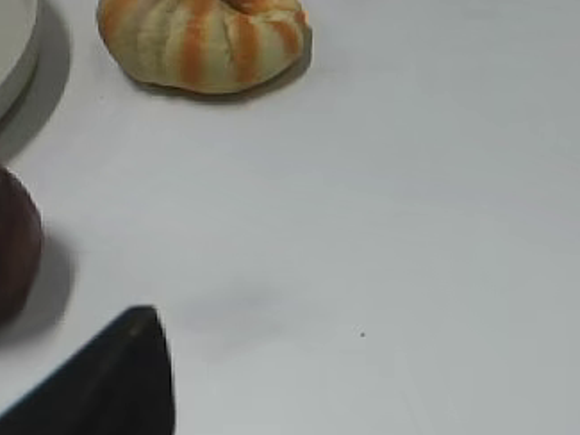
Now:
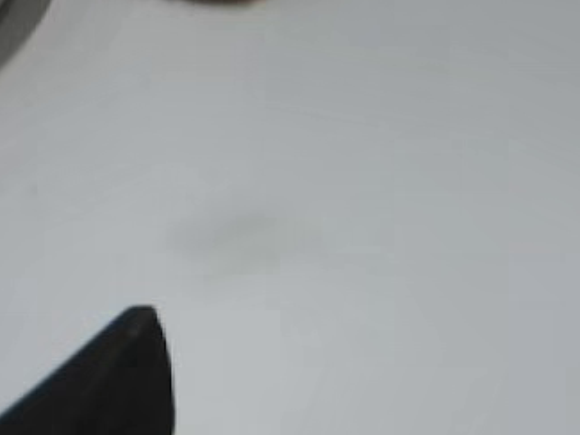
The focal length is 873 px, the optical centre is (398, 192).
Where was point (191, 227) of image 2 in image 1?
[189, 310]
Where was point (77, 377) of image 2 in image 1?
on the gripper
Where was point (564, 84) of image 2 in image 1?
[541, 172]
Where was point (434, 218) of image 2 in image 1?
[422, 297]
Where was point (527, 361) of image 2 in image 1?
[513, 432]
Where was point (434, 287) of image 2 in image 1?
[423, 363]
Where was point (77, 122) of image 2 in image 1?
[81, 214]
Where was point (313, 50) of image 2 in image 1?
[305, 145]
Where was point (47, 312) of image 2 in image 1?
hidden
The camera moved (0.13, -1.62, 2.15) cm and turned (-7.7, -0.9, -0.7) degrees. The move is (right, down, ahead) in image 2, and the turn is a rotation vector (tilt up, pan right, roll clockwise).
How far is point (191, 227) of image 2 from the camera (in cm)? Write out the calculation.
Match in image 1: (189, 310)
Lens distortion: small
Without the rotation = (189, 310) rotated by (7.7, 0.9, 0.7) degrees = (205, 189)
Disparity in y = 189 − 227 = -38 px
Pixels from centre = 189 − 192 = -3 px
Depth = (focal length × move down − pixels from centre × move ahead) ÷ disparity = (873 × (-1.62) − (-3) × 2.15) ÷ (-38) = (-1414.26 − (-6.45)) ÷ (-38) = -1407.81 ÷ (-38) = 37.0 cm
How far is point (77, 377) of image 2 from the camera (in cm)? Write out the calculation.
Match in image 1: it moves with the camera, so can't triangulate
Depth by eye ≈ 9.6 cm
